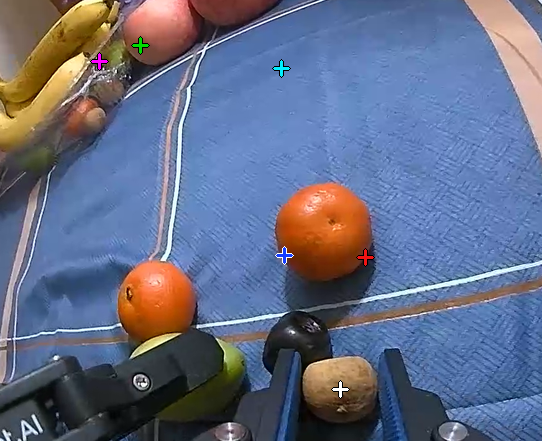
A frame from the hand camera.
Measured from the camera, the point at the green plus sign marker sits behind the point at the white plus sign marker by 7.5 inches.
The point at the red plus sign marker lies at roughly 5.9 inches from the camera.
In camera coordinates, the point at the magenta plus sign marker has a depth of 12.0 inches.
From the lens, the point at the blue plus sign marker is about 5.7 inches away.
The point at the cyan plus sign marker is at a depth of 9.0 inches.
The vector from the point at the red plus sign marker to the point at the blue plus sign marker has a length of 1.3 inches.
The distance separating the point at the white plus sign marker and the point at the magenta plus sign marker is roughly 13.1 inches.
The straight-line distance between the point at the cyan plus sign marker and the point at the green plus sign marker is 6.3 inches.
